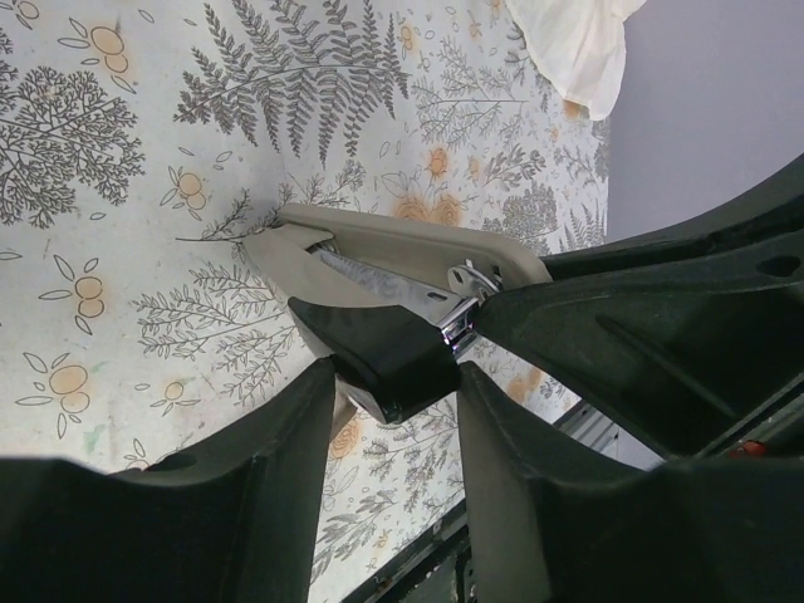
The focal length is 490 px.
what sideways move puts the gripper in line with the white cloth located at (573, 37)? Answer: Right 16.0 centimeters
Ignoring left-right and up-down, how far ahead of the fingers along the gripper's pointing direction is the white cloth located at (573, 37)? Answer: 39.6 centimeters
